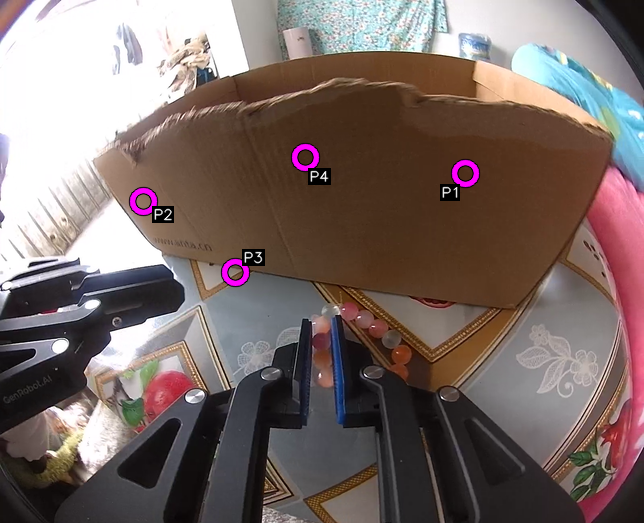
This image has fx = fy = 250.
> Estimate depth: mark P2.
approx. 0.136 m
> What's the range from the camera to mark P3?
approx. 0.177 m
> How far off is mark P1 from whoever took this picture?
approx. 0.068 m
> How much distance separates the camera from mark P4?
approx. 0.084 m
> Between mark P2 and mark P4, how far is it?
approx. 0.128 m
